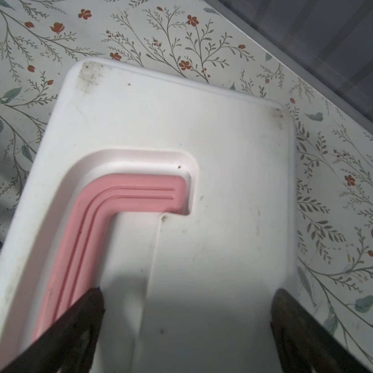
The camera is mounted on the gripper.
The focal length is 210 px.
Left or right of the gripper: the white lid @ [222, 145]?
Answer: right
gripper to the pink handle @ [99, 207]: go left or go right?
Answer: left
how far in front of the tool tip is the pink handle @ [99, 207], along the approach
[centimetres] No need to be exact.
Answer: 2
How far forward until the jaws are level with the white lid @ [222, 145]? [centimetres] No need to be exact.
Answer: 5
